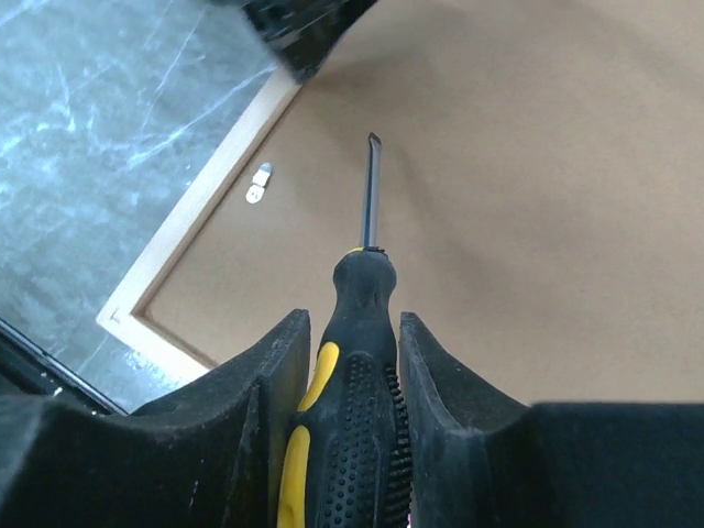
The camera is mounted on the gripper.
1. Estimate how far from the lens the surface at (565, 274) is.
26.8cm.
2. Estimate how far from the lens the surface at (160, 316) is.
28.7cm.
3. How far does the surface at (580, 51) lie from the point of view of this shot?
28.5cm.
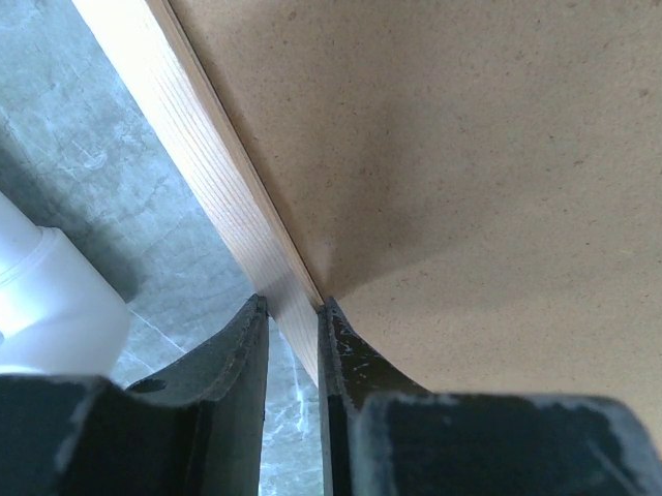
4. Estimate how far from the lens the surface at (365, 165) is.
12.2cm.
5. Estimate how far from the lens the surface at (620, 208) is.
12.9cm.
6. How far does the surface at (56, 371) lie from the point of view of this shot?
12.4cm.
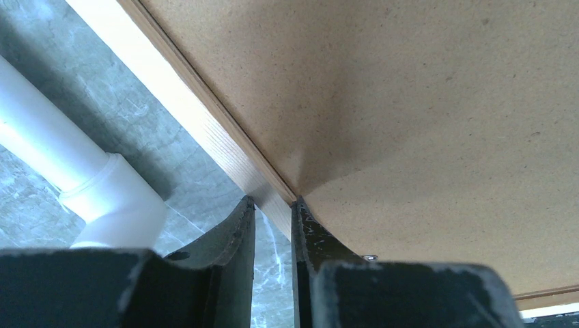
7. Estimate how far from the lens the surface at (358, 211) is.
16.1cm.
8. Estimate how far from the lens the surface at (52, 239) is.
21.4cm.
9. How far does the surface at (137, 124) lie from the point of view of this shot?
14.3cm.
